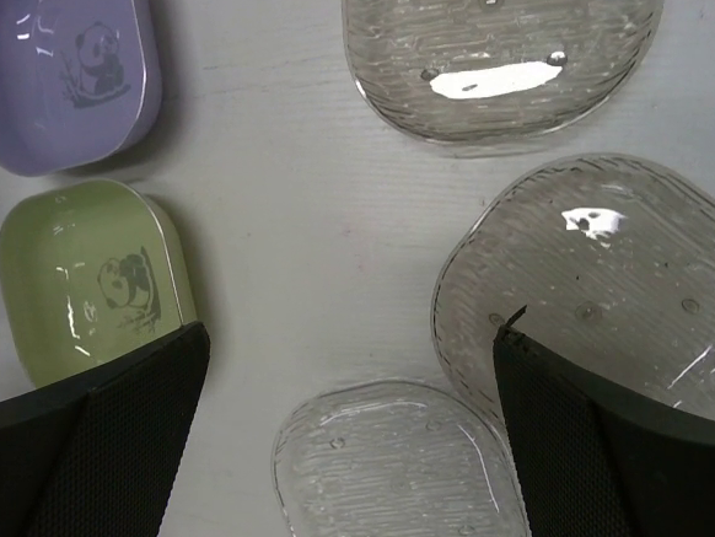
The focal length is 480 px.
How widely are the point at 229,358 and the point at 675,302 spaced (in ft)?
0.844

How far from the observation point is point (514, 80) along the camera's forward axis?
0.239 m

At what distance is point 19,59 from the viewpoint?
33.4 cm

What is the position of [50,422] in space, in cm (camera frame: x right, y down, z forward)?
(-4.9, 2.5, 7.7)

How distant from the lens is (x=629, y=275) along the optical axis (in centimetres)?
23.0

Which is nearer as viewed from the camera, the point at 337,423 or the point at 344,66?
the point at 344,66

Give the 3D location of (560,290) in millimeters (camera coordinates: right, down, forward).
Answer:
(104, 11, 242)

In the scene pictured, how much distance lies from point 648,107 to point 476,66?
84 millimetres

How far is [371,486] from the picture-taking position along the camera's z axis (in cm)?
29.1

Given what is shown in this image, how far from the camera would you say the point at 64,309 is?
35.8cm

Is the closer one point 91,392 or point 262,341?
point 91,392

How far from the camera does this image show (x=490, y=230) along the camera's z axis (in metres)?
0.251

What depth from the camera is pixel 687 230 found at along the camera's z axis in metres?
0.220

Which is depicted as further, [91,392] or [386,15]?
[386,15]

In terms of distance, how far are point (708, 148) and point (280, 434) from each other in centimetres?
28.1

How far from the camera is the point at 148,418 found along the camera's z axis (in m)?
0.109

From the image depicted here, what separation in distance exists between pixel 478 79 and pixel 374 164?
6.9 centimetres
